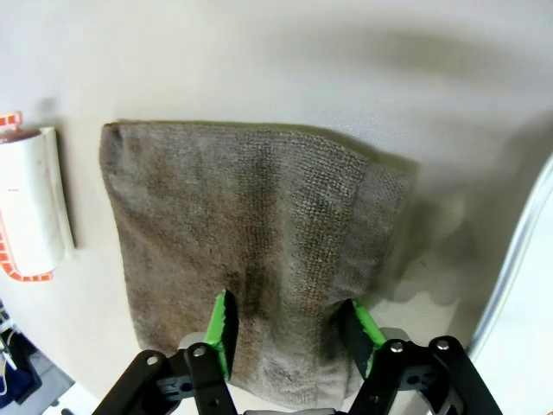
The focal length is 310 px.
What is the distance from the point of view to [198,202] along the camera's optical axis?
15.2 centimetres

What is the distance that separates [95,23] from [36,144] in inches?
3.56

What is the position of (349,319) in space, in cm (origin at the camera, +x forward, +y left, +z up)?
(12.5, -3.1, -4.5)

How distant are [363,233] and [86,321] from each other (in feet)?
0.986

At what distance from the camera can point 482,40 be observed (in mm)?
87

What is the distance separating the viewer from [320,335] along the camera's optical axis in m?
0.139

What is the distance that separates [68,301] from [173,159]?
25.2cm

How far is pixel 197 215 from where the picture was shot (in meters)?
0.154

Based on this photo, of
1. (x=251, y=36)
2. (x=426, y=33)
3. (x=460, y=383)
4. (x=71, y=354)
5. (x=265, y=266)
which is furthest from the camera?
(x=71, y=354)

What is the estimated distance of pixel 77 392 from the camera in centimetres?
51.4

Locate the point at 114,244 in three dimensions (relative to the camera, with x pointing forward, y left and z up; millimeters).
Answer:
(205, 116, -22)

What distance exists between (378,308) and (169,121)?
13.8 cm

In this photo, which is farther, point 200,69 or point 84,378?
point 84,378

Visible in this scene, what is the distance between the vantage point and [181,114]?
0.481ft

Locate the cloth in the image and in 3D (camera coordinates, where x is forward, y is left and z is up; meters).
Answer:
(251,225), at (0.144, 0.011, -0.006)

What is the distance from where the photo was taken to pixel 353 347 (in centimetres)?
11.5

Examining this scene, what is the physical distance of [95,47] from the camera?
154 millimetres

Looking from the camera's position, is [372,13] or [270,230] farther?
[270,230]
